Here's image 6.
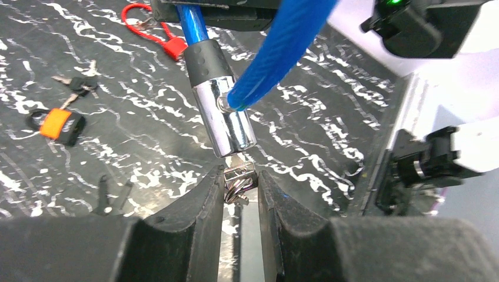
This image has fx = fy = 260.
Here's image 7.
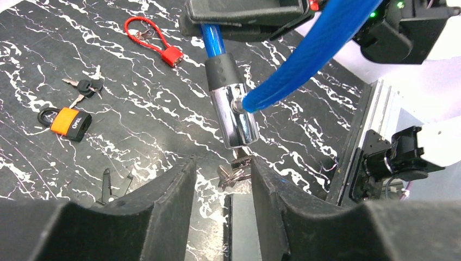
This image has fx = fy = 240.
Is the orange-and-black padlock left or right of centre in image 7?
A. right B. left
B. left
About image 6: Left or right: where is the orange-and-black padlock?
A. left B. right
A. left
